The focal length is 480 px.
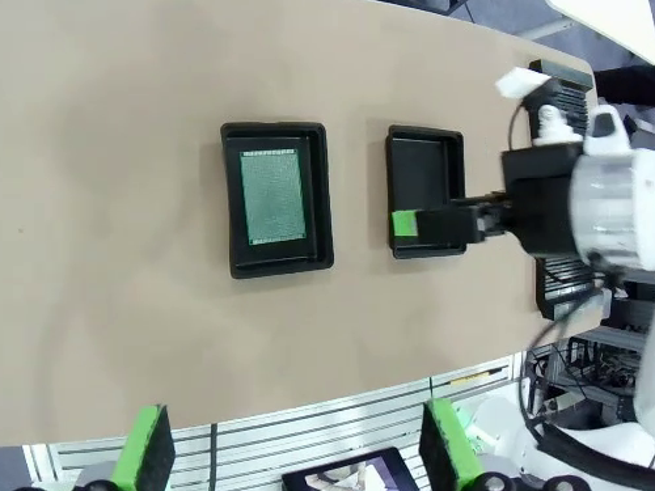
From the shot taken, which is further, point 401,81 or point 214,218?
point 401,81

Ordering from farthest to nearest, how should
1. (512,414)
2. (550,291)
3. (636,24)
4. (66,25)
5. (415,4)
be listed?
(415,4) → (636,24) → (512,414) → (550,291) → (66,25)

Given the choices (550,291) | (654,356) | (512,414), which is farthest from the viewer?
(512,414)

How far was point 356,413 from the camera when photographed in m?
0.844

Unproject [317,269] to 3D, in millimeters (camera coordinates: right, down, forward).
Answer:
(-12, 30, 607)

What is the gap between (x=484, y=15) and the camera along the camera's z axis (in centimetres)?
195.0

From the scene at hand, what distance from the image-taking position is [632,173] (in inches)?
10.90

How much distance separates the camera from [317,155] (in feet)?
2.003

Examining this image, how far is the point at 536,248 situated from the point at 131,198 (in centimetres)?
44.3

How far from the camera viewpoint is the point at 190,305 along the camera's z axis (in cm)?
56.9

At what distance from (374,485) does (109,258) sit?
62.1cm

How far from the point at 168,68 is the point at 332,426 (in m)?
0.657

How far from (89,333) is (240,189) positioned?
26.1cm

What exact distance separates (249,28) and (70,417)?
55.9cm

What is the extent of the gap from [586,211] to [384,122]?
41.5 cm

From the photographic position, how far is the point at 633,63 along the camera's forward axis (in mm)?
2599

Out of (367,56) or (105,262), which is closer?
(105,262)

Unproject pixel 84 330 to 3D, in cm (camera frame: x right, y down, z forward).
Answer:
(-29.4, 10.2, 51.2)

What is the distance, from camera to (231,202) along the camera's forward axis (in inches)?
22.67

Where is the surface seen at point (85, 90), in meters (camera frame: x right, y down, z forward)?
(-0.289, -0.191, 0.497)

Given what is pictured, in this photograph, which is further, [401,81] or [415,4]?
[415,4]

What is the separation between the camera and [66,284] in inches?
19.71

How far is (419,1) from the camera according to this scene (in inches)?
69.41
